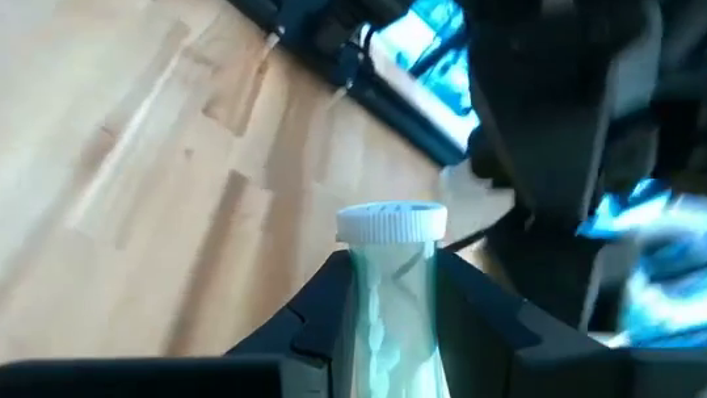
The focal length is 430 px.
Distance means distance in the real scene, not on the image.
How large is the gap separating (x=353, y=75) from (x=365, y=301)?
0.498 meters

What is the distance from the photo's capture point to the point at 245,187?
0.380m

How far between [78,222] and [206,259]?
88 millimetres

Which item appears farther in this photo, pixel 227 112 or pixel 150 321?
pixel 227 112

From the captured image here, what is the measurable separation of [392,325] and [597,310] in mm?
122

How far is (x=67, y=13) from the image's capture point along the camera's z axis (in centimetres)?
33.3

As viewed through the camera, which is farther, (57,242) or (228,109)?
(228,109)

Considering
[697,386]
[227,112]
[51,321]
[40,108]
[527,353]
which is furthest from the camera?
[227,112]

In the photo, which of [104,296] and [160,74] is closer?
[104,296]

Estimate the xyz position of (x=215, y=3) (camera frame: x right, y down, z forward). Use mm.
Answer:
(-154, -218, 469)

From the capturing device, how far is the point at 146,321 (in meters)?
0.272

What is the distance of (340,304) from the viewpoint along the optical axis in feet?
0.250

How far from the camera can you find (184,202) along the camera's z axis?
33.0 cm

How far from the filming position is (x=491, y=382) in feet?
0.222

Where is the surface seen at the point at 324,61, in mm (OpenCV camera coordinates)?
(-36, -173, 530)

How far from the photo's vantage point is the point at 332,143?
19.72 inches

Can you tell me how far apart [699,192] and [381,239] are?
0.199 meters

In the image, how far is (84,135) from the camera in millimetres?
299

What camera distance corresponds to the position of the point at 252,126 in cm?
42.2

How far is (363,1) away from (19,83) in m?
0.340

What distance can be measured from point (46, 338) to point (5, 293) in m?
0.032

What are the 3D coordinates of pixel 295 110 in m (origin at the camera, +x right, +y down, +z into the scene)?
(-0.065, -0.099, 0.480)

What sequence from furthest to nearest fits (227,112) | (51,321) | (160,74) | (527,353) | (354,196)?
(354,196) > (227,112) > (160,74) > (51,321) > (527,353)
